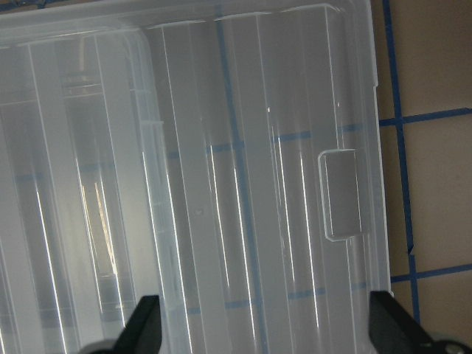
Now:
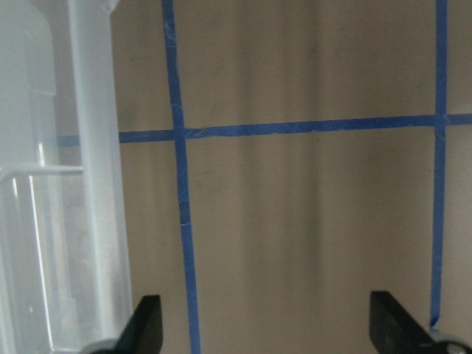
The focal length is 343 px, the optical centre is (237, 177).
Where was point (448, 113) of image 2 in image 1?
[402, 116]
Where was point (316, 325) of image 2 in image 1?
[335, 259]
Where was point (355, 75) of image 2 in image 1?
[343, 98]
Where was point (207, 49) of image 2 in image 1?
[252, 91]
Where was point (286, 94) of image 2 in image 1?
[303, 113]
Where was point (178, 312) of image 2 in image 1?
[246, 259]
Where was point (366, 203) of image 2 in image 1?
[358, 177]
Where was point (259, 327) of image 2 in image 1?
[298, 264]
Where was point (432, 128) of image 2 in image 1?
[394, 126]
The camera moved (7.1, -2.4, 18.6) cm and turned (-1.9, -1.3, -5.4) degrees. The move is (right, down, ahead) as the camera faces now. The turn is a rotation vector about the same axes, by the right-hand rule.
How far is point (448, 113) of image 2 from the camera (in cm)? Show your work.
Same point in image 1: (402, 116)
Lens distortion: small
With the camera's turn undone = (402, 116) rotated by (1.9, 1.3, 5.4) degrees = (418, 120)
Disparity in x = 418 − 448 = -30 px
Pixels from centre = 418 − 237 = 181 px
Depth = (focal length × move right − pixels from centre × move ahead) ÷ disparity = (343 × 7.1 − 181 × 18.6) ÷ (-30) = (2435.3 − 3366.6) ÷ (-30) = -931.3 ÷ (-30) = 31.0 cm
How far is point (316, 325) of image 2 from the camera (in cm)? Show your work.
Same point in image 1: (335, 259)
Lens distortion: small
With the camera's turn undone = (335, 259) rotated by (1.9, 1.3, 5.4) degrees = (335, 257)
Disparity in y = 257 − 325 = -68 px
Pixels from centre = 257 − 177 = 80 px
Depth = (focal length × move down − pixels from centre × move ahead) ÷ disparity = (343 × (-2.4) − 80 × 18.6) ÷ (-68) = (-823.2 − 1488) ÷ (-68) = -2311.2 ÷ (-68) = 34.0 cm
